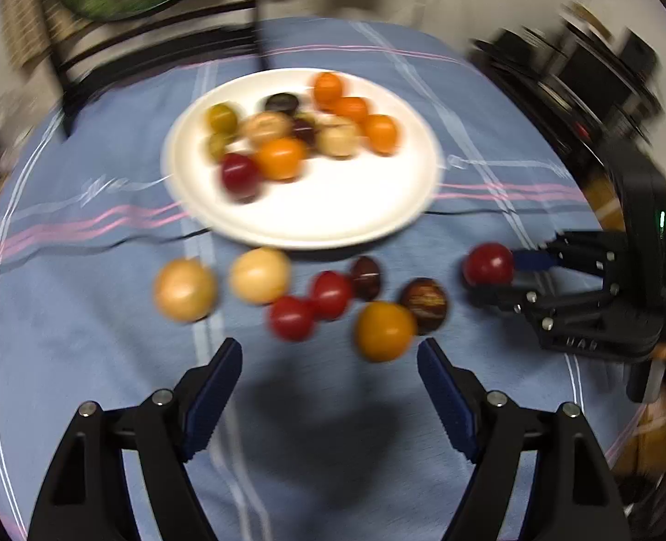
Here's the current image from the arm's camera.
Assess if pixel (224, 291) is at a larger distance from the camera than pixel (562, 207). No.
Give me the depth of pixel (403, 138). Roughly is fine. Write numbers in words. Twenty-seven centimetres.
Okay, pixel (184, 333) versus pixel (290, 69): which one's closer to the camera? Pixel (184, 333).
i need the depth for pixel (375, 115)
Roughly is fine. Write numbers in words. Twenty-four centimetres.
